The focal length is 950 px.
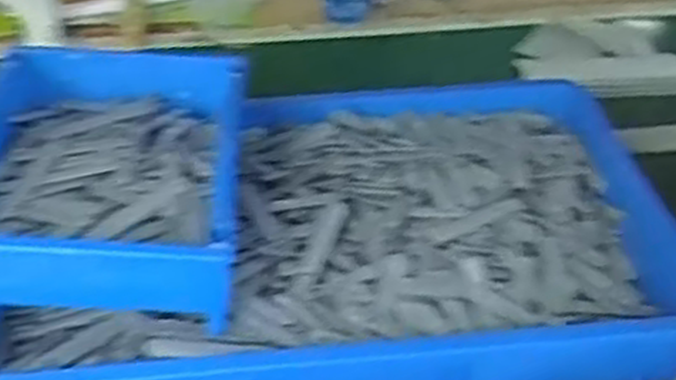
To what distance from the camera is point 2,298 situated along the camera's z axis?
66.8 centimetres

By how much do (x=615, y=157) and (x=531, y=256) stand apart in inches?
5.33

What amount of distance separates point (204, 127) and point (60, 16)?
0.564 m

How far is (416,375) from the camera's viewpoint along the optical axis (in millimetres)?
654

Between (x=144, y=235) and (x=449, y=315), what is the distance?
248 millimetres

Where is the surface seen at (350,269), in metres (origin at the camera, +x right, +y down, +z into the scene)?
(0.011, 0.067, 0.788)

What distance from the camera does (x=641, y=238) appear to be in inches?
31.16

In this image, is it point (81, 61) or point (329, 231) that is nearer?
point (329, 231)

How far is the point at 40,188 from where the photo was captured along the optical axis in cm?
73.4

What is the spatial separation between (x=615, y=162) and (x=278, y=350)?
1.210 feet

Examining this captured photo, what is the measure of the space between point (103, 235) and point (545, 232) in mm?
376

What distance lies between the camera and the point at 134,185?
0.740 m

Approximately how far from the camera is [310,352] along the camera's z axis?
673mm

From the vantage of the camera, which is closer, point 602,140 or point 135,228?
point 135,228

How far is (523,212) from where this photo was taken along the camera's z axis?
851mm

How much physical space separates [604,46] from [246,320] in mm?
770

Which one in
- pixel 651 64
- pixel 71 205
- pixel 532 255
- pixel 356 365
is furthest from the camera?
pixel 651 64

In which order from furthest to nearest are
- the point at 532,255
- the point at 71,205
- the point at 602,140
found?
the point at 602,140
the point at 532,255
the point at 71,205

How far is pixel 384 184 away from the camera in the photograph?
0.840 meters

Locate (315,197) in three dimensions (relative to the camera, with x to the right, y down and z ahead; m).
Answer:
(-0.020, 0.007, 0.836)

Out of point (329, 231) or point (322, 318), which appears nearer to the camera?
point (322, 318)

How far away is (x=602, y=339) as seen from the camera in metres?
0.685

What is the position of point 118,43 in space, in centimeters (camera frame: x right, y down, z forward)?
(-28.8, -19.2, 126.9)
